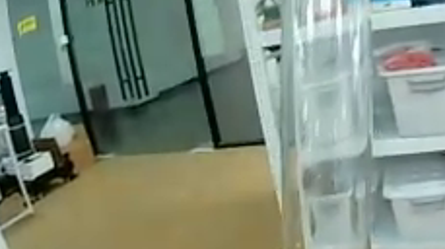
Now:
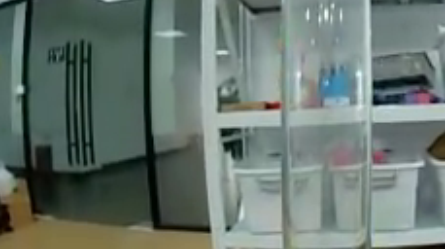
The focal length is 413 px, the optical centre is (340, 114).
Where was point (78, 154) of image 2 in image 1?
[131, 88]
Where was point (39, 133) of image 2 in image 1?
[90, 76]
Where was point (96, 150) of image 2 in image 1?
[148, 81]
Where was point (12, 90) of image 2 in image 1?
[56, 42]
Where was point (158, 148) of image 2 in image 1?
[209, 67]
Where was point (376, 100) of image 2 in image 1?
[419, 1]
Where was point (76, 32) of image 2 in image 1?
out of view
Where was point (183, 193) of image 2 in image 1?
[239, 107]
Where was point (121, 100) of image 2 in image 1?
[166, 28]
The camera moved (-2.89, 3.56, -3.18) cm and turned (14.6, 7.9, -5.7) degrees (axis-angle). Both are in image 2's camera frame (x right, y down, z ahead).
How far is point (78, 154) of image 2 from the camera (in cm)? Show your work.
In image 1: (131, 88)
Lens distortion: too large to triangulate
Estimated depth ≈ 326.7 cm
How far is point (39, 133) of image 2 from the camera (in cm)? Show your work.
In image 1: (90, 76)
Lens distortion: too large to triangulate
Estimated depth ≈ 327.3 cm
